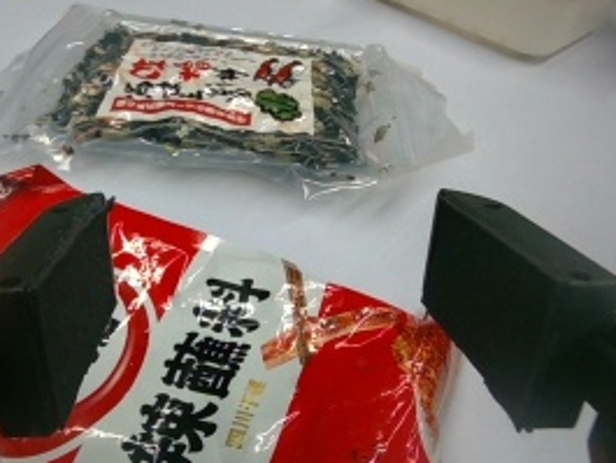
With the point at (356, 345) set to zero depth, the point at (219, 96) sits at 107 mm.
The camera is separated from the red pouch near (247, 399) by 165 mm.
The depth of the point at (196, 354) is 178 mm.
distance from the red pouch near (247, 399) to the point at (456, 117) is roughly 255 mm
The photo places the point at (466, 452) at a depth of 180 mm.
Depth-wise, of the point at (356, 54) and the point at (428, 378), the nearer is the point at (428, 378).
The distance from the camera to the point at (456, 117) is 351 mm.
